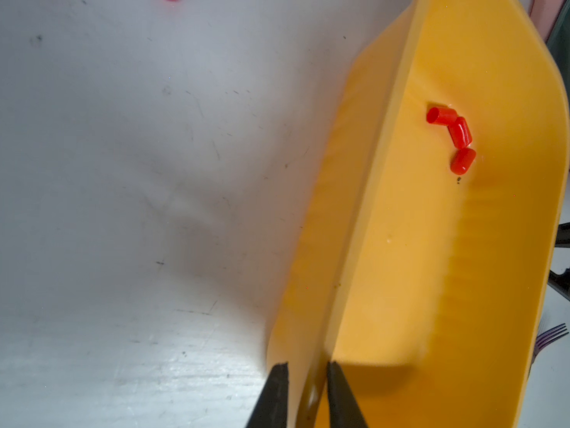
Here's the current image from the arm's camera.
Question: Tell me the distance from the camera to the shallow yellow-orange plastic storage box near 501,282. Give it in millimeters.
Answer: about 181 mm

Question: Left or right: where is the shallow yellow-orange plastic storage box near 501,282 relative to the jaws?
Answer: right

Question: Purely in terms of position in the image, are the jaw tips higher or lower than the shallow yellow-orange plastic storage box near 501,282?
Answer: lower

